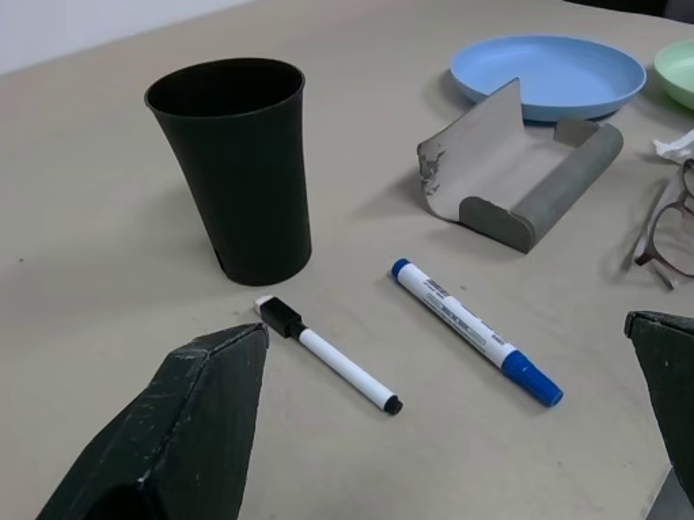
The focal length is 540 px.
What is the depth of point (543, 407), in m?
0.256
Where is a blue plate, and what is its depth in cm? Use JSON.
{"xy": [573, 78], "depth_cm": 53.9}
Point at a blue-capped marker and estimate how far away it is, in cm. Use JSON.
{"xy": [500, 352], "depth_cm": 26.7}
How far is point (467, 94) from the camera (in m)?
0.499
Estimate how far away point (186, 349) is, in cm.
8.2
